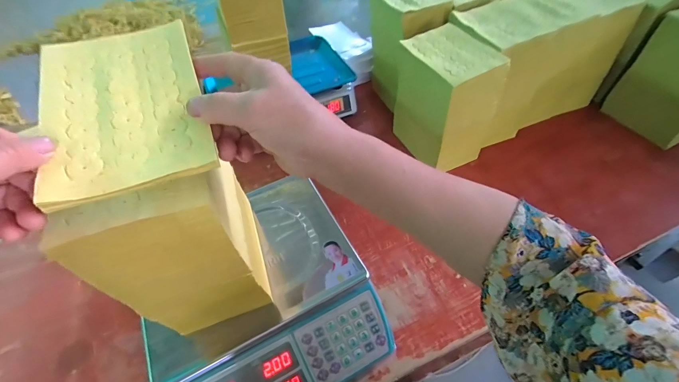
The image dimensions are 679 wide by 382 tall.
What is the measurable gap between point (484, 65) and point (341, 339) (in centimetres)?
47.7

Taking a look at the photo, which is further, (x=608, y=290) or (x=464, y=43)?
(x=464, y=43)

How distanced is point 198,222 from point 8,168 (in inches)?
4.57

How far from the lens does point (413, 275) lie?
53.8 centimetres

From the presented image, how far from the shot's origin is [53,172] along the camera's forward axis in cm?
21.7

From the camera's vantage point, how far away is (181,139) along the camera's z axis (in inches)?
9.48

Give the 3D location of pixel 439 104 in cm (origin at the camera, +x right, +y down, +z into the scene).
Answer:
(17.7, -15.3, 54.9)

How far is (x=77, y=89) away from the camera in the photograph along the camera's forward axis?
25.4 cm

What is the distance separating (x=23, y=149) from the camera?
0.204 m

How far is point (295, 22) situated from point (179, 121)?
7.660 ft

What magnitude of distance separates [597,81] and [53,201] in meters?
0.956

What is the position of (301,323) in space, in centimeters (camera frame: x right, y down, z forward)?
(-5.1, 18.0, 42.3)

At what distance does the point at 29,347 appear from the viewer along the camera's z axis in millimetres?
500

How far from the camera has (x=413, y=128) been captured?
2.143ft

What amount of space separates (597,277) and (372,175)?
0.588 feet

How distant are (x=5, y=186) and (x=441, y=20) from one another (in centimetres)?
70.8

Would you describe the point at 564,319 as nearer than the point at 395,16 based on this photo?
Yes

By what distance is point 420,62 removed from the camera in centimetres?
55.3

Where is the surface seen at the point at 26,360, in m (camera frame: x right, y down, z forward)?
(-0.485, 0.262, 0.484)

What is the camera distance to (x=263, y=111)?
0.220 metres

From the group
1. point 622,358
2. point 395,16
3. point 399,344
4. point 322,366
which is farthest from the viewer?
point 395,16

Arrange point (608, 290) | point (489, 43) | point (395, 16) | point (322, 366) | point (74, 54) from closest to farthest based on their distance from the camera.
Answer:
point (608, 290)
point (74, 54)
point (322, 366)
point (489, 43)
point (395, 16)

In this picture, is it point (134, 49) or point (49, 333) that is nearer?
point (134, 49)
